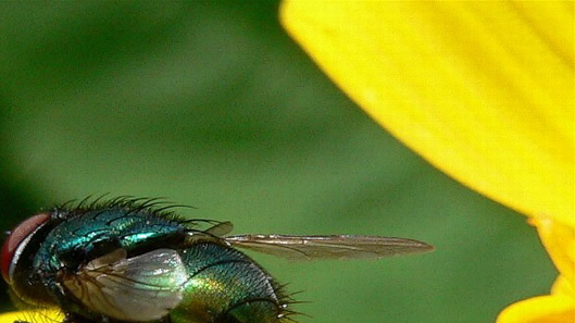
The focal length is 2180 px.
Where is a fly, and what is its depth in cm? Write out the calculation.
Location: (160, 289)
Endpoints: (10, 286), (427, 250)
Size in the image = sqrt((427 - 10)^2 + (286 - 250)^2) = 419 px
Actual size ≈ 1.3 cm
Distance from the camera = focal length * actual size / size in the image = 2180 * 1.3 / 419 = 6.8 cm
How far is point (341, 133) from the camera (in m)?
0.088
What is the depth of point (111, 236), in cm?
6.9
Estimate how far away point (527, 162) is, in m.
0.058
